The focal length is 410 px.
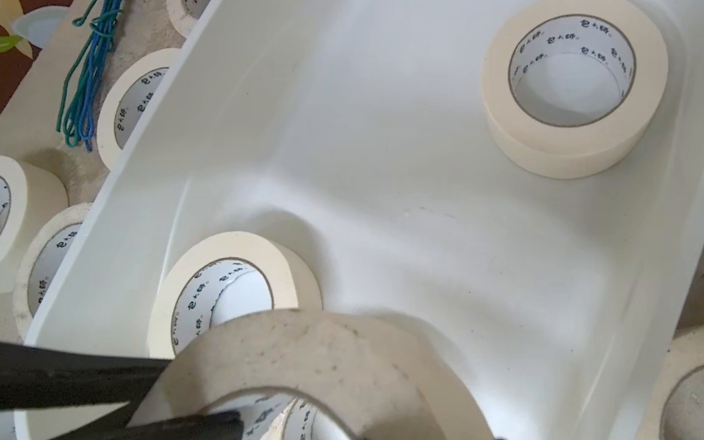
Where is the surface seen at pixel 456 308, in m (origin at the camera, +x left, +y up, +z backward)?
(-0.073, -0.057, -0.277)

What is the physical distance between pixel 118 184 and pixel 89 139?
201mm

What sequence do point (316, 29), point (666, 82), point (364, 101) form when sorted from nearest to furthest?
point (666, 82) → point (364, 101) → point (316, 29)

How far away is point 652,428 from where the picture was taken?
0.624 feet

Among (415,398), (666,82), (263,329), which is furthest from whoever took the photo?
(666,82)

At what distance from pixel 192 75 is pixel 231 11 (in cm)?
5.2

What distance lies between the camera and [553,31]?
27.8 centimetres

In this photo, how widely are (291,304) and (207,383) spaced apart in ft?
0.549

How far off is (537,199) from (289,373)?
0.748 feet

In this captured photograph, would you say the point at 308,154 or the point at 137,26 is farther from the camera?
the point at 137,26

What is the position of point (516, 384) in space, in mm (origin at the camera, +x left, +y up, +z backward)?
(-106, -98, -249)

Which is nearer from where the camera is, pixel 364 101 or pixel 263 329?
pixel 263 329

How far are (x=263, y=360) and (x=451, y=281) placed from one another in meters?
0.195

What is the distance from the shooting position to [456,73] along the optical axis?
326 millimetres

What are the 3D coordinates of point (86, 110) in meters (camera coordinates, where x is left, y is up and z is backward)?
(0.255, 0.100, -0.464)

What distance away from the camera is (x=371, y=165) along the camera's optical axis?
334mm

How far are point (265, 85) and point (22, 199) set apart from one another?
9.55 inches

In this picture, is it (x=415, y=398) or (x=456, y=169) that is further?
(x=456, y=169)

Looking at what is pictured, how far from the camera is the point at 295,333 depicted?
0.109 meters

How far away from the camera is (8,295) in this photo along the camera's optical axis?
0.453 metres

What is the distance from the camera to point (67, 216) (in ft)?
1.291

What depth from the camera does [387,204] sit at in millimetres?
319

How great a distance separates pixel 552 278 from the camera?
25.6 centimetres
